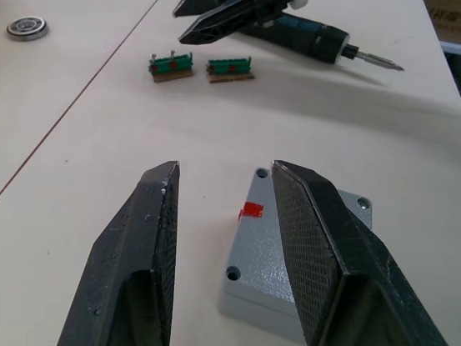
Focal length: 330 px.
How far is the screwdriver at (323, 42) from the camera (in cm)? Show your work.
True size: about 3.7 cm
Opposite edges: (318, 59), (329, 26)
Size in pixels = sqrt((329 - 318)^2 + (59 - 26)^2) = 35 px
Distance = focal length * true size / size in pixels = 330 * 3.7 / 35 = 34.9 cm
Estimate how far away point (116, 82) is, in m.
0.353
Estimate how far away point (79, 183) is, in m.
0.265
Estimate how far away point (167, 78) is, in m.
0.352
